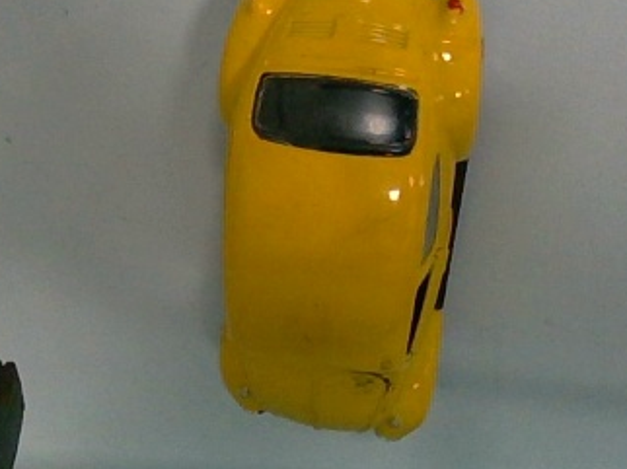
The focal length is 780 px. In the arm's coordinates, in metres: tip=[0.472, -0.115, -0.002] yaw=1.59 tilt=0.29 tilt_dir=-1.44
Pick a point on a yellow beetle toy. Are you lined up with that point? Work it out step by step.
Yellow beetle toy: pixel (339, 215)
Going straight down, the gripper lands at: (355, 251)
Gap right in the picture ~ -0.003 m
Gap up in the picture ~ 0.005 m
Picture right, in the arm's axes = (cos(yaw), sin(yaw)) = (cos(1.59), sin(1.59)) = (-0.019, 1.000)
Picture up, in the arm's axes = (-sin(yaw), cos(yaw)) = (-1.000, -0.019)
Move = gap right * picture right + gap up * picture up = -0.003 * (-0.019, 1.000) + 0.005 * (-1.000, -0.019) = (-0.005, -0.003) m
New position = tip + move = (0.472, -0.115) + (-0.005, -0.003) = (0.467, -0.118) m
Length of the move = sqrt((-0.005)**2 + (-0.003)**2) = 0.006 m
Lined up (within 0.02 m)? 0.006 < 0.02, so yes
